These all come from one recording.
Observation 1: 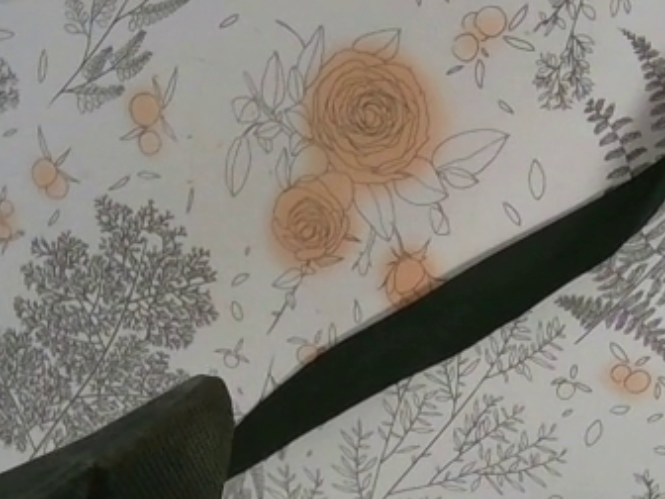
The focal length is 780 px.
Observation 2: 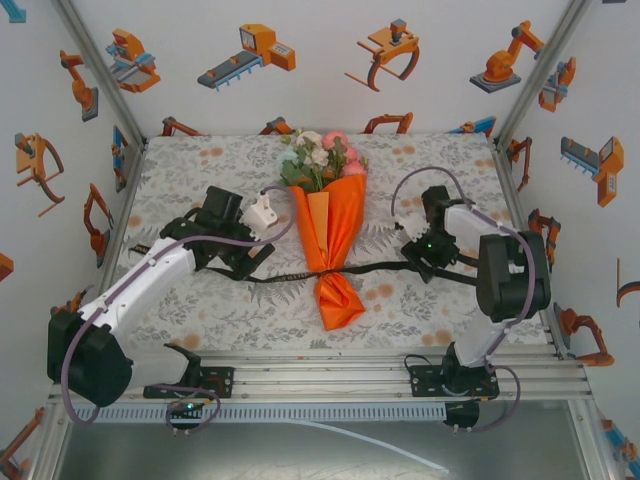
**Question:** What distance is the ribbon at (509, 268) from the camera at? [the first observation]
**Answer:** 25.1 cm.

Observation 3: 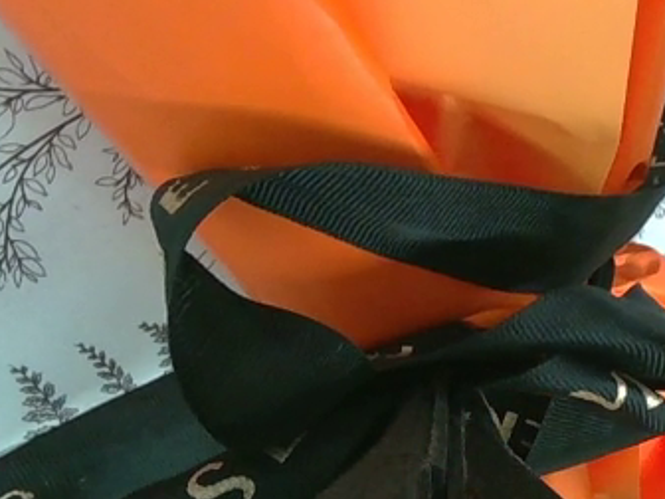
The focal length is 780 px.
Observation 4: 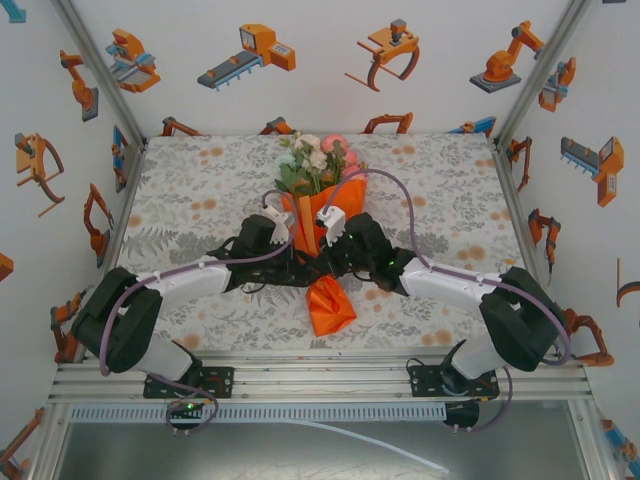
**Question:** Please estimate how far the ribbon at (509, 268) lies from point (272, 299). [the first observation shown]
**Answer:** 8.6 cm.

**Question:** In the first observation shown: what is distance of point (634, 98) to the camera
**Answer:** 22.6 cm.

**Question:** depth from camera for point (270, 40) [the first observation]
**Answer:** 25.6 cm.

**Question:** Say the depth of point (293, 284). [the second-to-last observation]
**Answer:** 12.9 cm.

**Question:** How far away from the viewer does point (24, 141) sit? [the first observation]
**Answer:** 29.3 cm.

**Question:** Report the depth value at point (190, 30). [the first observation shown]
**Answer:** 26.3 cm.

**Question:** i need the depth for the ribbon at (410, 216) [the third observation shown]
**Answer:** 11.7 cm.

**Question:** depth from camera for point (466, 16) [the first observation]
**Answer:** 23.6 cm.

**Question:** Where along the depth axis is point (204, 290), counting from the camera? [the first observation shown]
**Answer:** 28.9 cm.

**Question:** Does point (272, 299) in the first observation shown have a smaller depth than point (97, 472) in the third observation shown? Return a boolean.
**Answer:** False

